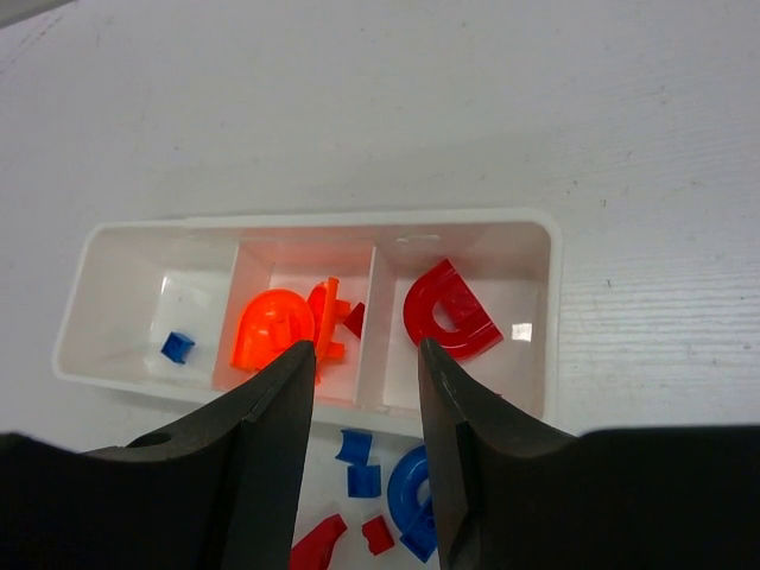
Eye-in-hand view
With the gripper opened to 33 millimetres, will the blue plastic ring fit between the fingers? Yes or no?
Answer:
yes
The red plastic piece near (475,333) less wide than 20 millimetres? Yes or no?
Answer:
no
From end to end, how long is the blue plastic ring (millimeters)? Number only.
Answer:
38
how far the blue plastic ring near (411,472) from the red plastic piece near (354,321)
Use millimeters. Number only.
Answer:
84
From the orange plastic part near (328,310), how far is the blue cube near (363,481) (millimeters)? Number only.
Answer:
92
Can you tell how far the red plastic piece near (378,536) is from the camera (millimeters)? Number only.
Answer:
238
